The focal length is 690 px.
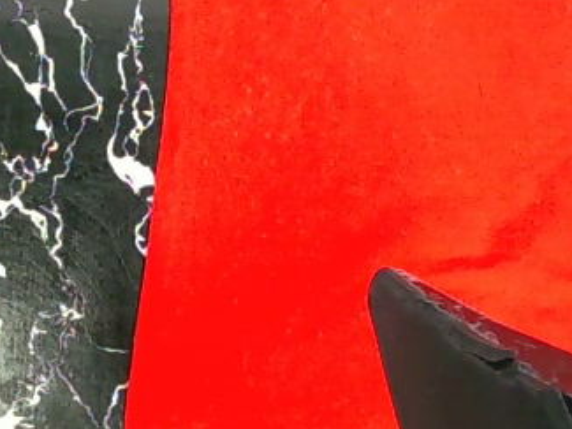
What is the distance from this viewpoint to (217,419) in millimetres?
352

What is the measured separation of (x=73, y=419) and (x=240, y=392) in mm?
86

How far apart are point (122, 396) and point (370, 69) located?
23.0 centimetres

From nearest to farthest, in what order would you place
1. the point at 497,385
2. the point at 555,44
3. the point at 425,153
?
the point at 497,385, the point at 425,153, the point at 555,44

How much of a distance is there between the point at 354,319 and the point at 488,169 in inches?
4.70

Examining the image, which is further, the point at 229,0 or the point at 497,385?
the point at 229,0

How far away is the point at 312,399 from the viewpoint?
1.201ft

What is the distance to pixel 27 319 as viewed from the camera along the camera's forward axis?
1.102ft

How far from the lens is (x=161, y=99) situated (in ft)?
1.224

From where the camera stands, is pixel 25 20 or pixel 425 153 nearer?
pixel 25 20

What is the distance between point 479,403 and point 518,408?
12 mm

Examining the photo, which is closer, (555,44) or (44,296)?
(44,296)

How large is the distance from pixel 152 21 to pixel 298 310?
0.180 m

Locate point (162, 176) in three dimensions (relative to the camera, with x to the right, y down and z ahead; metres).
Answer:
(-0.067, -0.020, 0.366)

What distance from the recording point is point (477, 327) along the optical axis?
0.378 ft

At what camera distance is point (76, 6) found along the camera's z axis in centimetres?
37.0

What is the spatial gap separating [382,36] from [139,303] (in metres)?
0.210

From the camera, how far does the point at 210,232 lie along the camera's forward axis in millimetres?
367

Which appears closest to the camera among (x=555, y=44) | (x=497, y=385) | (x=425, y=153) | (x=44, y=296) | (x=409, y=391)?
(x=497, y=385)

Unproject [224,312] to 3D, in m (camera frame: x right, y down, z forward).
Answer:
(-0.033, 0.051, 0.362)

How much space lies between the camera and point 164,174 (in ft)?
1.202

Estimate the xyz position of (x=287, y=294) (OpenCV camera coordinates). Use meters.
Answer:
(0.000, 0.043, 0.372)

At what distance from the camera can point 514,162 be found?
1.377 ft
